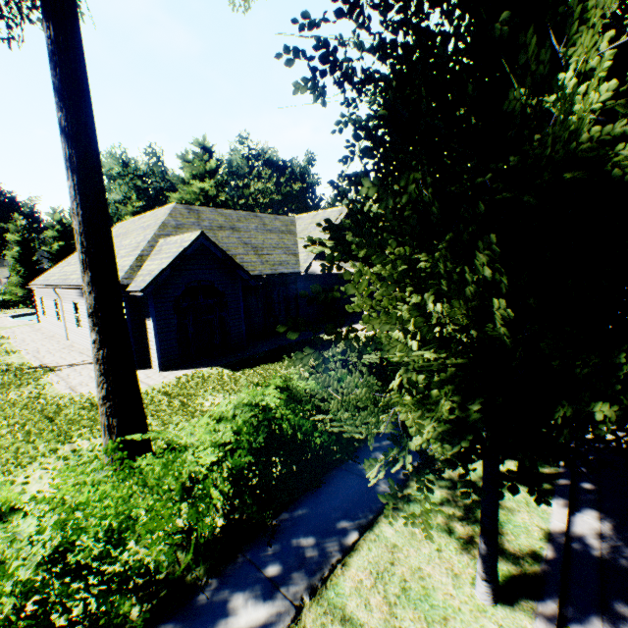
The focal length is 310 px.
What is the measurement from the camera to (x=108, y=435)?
19.3 ft

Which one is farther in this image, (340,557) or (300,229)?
(300,229)

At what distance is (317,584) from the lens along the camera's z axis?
3.70 m

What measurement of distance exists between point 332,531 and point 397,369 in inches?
151

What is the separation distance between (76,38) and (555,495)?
1031 cm

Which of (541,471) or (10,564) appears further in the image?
(541,471)

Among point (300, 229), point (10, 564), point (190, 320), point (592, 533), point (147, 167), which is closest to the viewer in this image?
point (10, 564)

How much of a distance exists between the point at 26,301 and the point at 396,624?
59.1 meters

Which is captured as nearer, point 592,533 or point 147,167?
point 592,533

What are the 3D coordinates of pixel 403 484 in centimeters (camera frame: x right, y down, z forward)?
(151, 286, 527)

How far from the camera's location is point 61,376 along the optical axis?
1238 cm

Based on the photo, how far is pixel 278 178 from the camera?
3113 inches

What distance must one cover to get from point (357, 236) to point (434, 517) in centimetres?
468

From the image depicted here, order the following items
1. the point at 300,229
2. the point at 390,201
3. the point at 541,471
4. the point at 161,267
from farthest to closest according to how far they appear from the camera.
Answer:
the point at 300,229
the point at 161,267
the point at 541,471
the point at 390,201

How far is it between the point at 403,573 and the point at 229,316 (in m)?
12.2

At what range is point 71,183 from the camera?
5168 millimetres

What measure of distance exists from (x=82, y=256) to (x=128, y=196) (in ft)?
202

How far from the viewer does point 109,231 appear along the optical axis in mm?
5602

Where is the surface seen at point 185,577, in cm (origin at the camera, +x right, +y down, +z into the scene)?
(-158, 326, 388)

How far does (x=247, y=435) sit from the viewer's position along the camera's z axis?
14.1ft

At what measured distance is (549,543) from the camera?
4.05 m

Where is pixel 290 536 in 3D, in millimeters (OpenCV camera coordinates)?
(-321, 3097, 4375)

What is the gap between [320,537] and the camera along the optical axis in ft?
14.2
